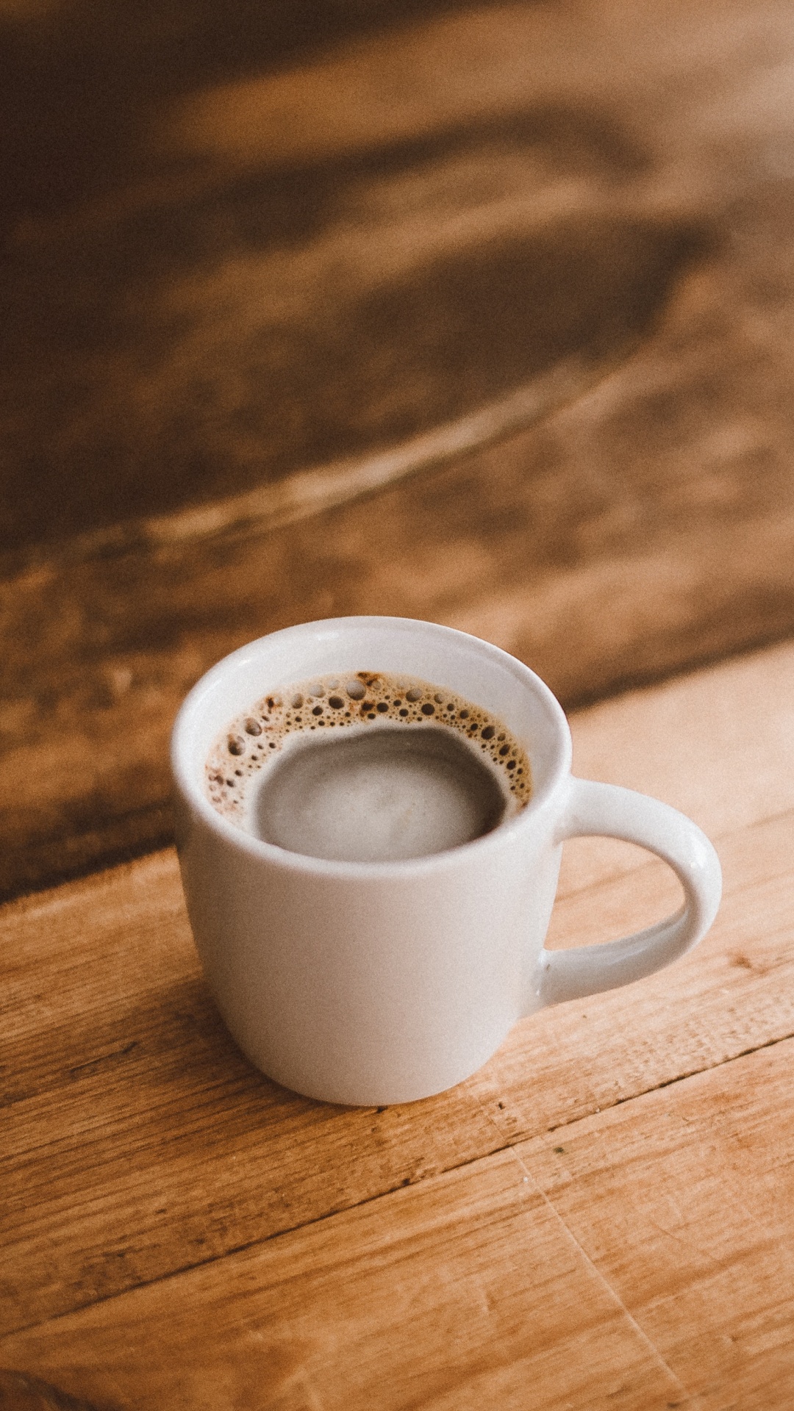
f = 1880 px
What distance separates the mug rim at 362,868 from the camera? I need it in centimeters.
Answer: Approx. 36.6 cm
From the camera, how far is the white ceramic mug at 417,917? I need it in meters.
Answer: Approx. 0.371 m
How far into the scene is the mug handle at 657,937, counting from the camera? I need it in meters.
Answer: Approx. 0.403 m
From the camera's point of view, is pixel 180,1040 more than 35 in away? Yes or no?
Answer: No
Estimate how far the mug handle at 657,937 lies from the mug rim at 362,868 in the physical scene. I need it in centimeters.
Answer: Approx. 7.5 cm
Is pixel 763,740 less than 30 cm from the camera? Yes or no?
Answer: No
